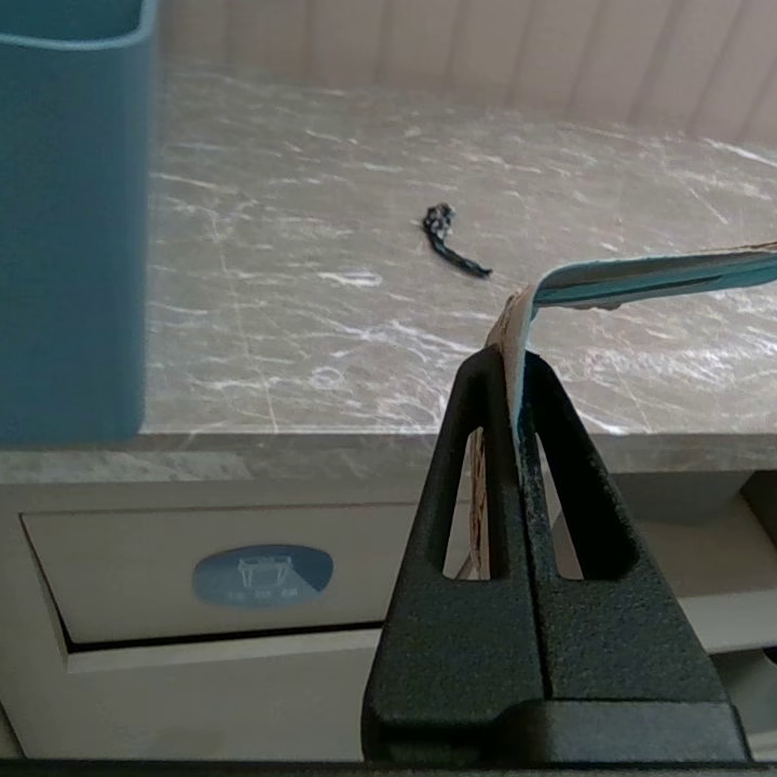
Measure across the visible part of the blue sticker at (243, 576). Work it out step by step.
Actual span ≈ 10.1 cm
Edges: (193, 576), (330, 576)
Span in the image = 330 - 193 = 137 px
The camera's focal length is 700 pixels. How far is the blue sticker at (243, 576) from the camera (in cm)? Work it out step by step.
Distance from the camera = focal length × actual span / span in the image = 700 × 10.1 / 137 = 51.6 cm
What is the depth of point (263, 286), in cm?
43.3
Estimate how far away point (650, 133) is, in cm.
82.4
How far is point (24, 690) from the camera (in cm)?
54.5
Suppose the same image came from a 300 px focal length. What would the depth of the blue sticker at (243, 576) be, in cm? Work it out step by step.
Distance from the camera = focal length × actual span / span in the image = 300 × 10.1 / 137 = 22.1 cm
